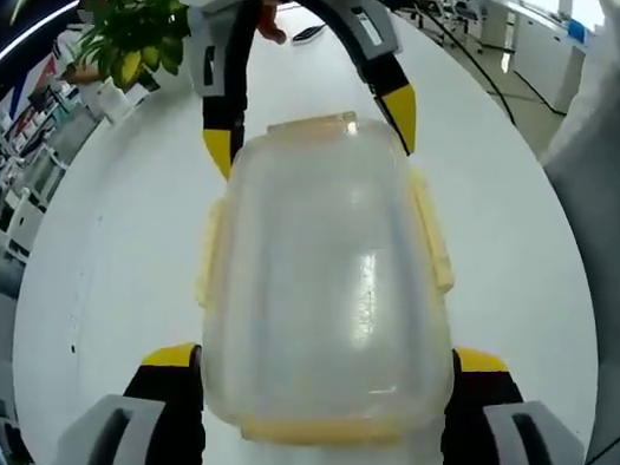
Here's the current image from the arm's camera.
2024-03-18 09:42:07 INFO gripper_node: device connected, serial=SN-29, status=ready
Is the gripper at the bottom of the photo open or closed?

Open, around a container

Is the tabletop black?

No, the tabletop is white.

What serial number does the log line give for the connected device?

SN-29

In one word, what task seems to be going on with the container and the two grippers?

Handover

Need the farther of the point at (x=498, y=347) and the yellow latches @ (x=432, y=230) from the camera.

the point at (x=498, y=347)

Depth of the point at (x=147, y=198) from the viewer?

28.5 centimeters

